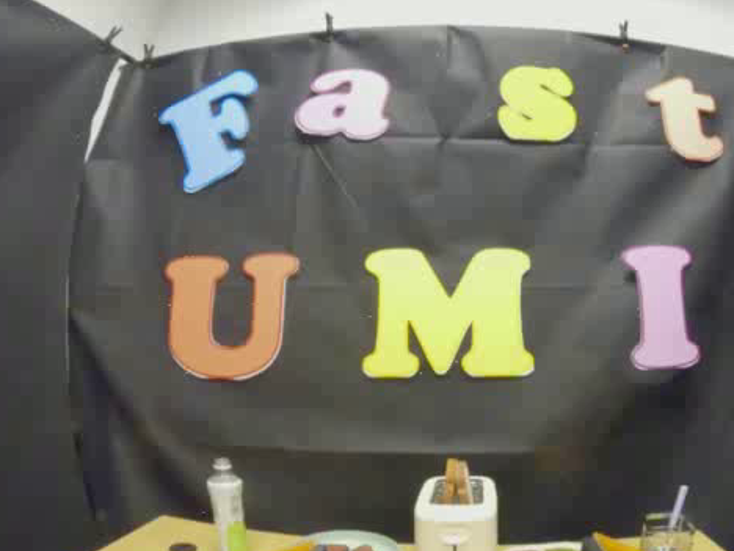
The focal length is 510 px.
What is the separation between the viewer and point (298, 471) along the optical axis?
97.2 cm

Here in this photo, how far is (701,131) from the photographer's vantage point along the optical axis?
101.5 centimetres

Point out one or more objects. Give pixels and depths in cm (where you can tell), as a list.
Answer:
- glass (667, 537)
- white toaster (455, 534): 62.4 cm
- tall slim green-and-white bottle (228, 510): 76.9 cm

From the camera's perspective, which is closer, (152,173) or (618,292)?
(618,292)

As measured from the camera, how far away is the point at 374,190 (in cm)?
111.7

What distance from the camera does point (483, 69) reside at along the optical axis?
3.807 feet

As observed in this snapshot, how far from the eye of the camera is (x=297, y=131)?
3.906 feet

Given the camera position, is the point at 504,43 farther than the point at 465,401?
Yes

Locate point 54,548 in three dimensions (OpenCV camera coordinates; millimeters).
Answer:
(-790, 677, 845)

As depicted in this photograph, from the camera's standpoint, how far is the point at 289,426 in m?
1.002

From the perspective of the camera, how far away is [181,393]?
1.056m

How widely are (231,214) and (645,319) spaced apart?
95.9 centimetres

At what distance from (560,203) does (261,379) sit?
779 millimetres

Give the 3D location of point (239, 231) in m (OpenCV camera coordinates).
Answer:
(-0.296, -0.121, 1.142)

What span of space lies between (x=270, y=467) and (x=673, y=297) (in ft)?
3.140

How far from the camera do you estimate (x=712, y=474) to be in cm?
81.0

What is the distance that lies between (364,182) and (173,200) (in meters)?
0.484
